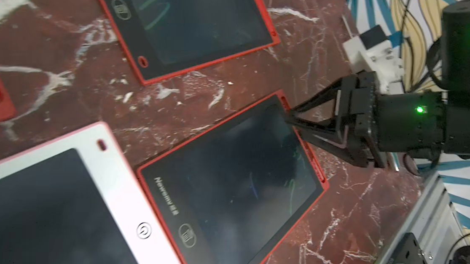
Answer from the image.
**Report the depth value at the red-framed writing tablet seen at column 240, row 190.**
About 30.6 centimetres.

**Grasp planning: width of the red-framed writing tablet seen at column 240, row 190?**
About 14.2 centimetres.

